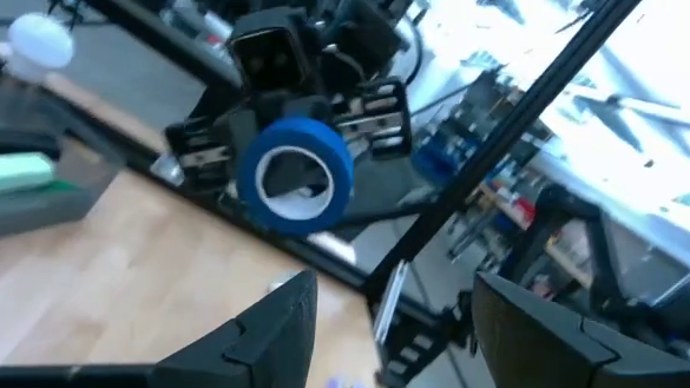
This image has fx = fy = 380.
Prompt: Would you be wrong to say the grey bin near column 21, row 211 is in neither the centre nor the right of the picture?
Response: No

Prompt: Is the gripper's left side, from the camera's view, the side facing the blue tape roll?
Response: Yes

